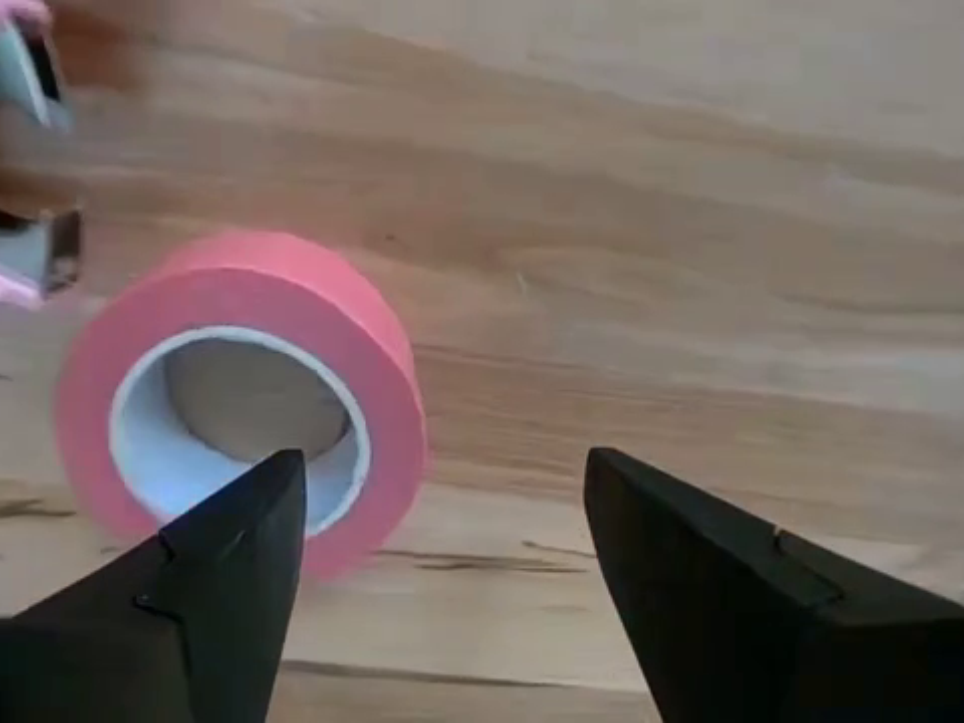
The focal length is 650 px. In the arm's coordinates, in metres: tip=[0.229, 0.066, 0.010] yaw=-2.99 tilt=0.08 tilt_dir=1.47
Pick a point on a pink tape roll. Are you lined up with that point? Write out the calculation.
Pink tape roll: pixel (264, 290)
Where the gripper would land: (450, 416)
Error right in the image ≈ -0.031 m
Error up in the image ≈ 0.031 m
Image right, in the arm's axes = (cos(yaw), sin(yaw)) = (cos(-2.99), sin(-2.99)) = (-0.989, -0.151)
Image up, in the arm's axes = (-sin(yaw), cos(yaw)) = (0.151, -0.989)
Move = error right × image right + error up × image up = -0.031 × (-0.989, -0.151) + 0.031 × (0.151, -0.989) = (0.035, -0.026) m
Goal = tip + move = (0.229, 0.066) + (0.035, -0.026) = (0.264, 0.040) m
Distance to move = √(0.035² + (-0.026)²) = 0.044 m
Lined up (within 0.02 m)? 0.044 ≥ 0.02, so no
